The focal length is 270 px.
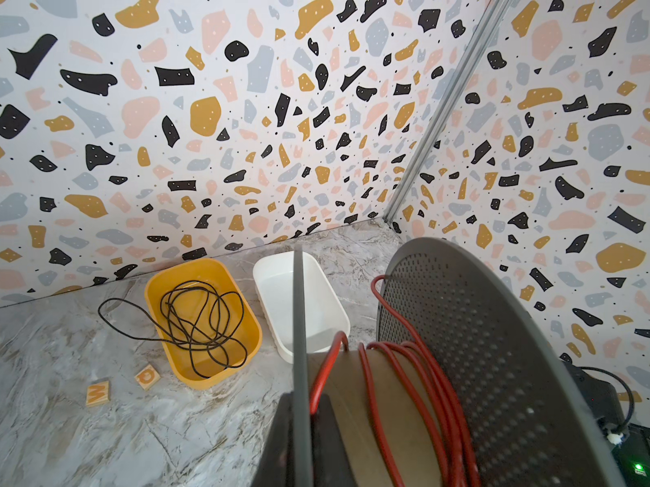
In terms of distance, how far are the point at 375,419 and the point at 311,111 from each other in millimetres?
583

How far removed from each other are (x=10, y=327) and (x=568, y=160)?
45.11 inches

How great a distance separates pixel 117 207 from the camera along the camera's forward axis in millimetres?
491

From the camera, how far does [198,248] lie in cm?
66.2

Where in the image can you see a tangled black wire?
(198, 320)

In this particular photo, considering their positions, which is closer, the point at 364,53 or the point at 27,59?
the point at 27,59

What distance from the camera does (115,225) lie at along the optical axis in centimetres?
51.0

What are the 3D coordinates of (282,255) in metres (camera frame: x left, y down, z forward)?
(0.105, 0.029, 0.664)

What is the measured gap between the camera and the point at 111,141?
0.42m

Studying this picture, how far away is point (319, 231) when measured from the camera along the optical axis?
0.85 meters

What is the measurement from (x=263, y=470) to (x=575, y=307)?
2.742 feet

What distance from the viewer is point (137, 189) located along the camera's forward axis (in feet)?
1.61

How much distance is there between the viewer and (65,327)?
483mm

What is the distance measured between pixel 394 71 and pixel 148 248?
2.154 ft

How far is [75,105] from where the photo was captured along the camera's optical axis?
1.216ft

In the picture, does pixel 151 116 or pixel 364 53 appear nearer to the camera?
pixel 151 116

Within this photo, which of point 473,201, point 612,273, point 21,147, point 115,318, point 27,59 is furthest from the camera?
point 473,201

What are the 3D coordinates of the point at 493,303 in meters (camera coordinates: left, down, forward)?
(-0.051, 0.018, 0.087)

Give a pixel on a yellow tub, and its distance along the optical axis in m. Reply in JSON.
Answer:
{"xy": [249, 318], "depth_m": 0.541}
